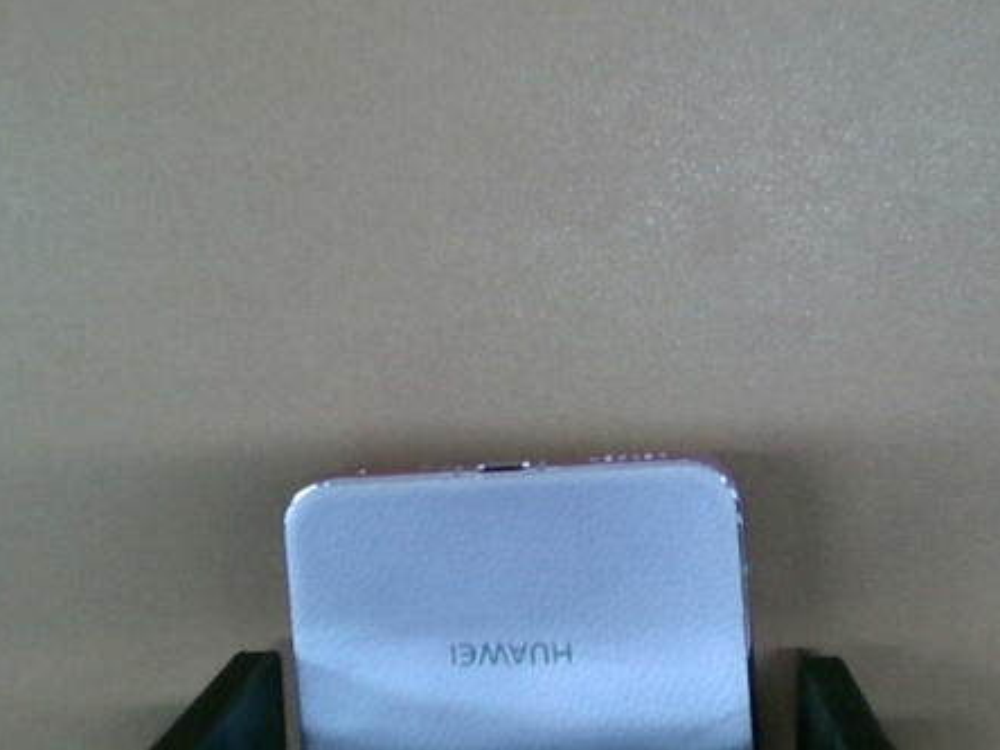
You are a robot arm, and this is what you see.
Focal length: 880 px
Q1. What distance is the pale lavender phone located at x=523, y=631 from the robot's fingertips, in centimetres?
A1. 3.4 centimetres

